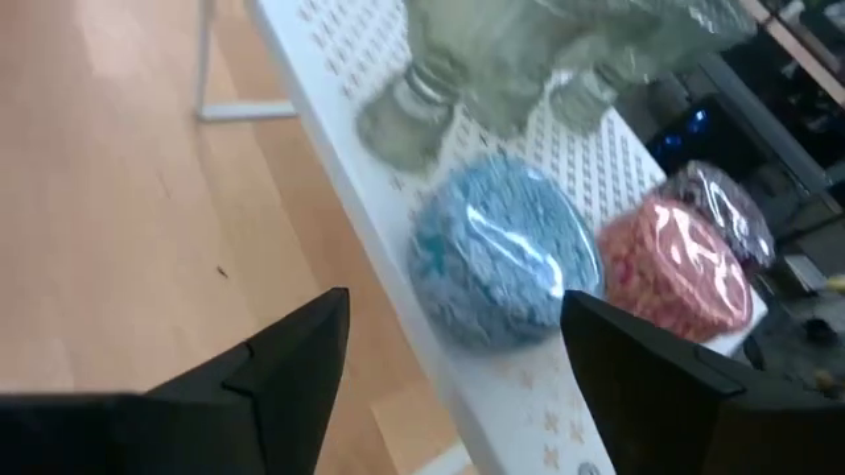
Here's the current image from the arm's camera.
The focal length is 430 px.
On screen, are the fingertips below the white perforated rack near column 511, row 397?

No.

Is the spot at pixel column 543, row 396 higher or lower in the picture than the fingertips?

The spot at pixel column 543, row 396 is lower in the picture.

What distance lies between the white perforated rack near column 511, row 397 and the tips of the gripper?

The straight-line distance between the gripper tips and the white perforated rack near column 511, row 397 is 0.056 meters.

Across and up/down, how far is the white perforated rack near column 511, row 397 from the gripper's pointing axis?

The sideways and vertical offset from the gripper's axis to the white perforated rack near column 511, row 397 is 0.020 meters to the right and 0.047 meters down.

